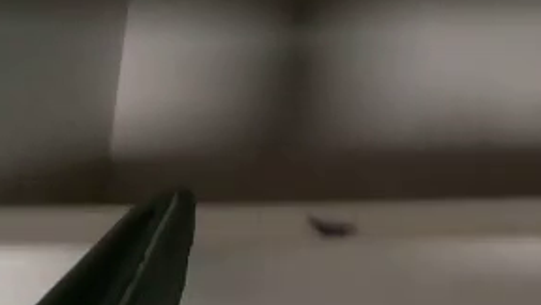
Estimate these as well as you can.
> Please tell me the depth of the point at x=324, y=287 as seen from the camera.
It's about 14.5 centimetres away.
> Distance between the point at x=324, y=287 and the point at x=324, y=251 please
0.9 centimetres or so.
> From this vantage point, how far off is the point at x=434, y=170?
I'd say 29.8 centimetres.
